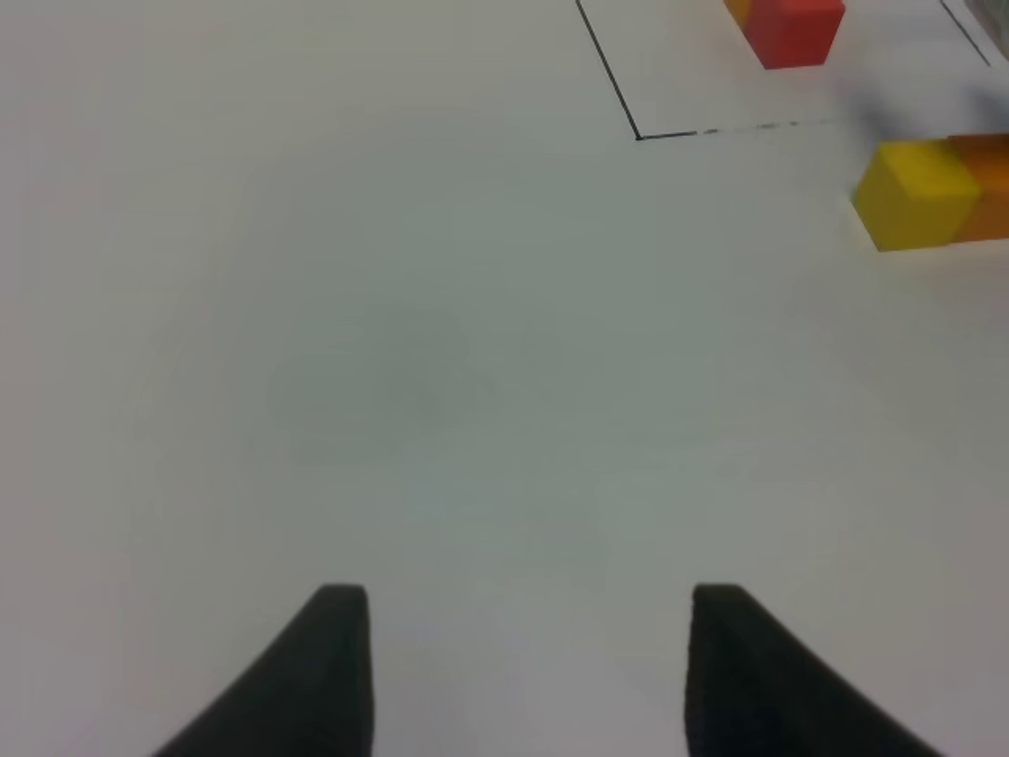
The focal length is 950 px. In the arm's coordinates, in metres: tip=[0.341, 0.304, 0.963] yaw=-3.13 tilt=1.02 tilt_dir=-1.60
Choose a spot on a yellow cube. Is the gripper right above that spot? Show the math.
Yellow cube: pixel (913, 191)
Going straight down, the gripper lands: below the picture
Offset right in the picture ~ 0.209 m
Offset up in the picture ~ 0.304 m
Picture right, in the arm's axes = (cos(yaw), sin(yaw)) = (cos(-3.13), sin(-3.13)) = (-1.000, -0.012)
Picture up, in the arm's axes = (-sin(yaw), cos(yaw)) = (0.012, -1.000)
Move = offset right * picture right + offset up * picture up = 0.209 * (-1.000, -0.012) + 0.304 * (0.012, -1.000) = (-0.205, -0.307) m
New position = tip + move = (0.341, 0.304) + (-0.205, -0.307) = (0.136, -0.003) m
Length of the move = sqrt((-0.205)**2 + (-0.307)**2) = 0.369 m
Lined up (within 0.02 m)? 0.369 >= 0.02, so no
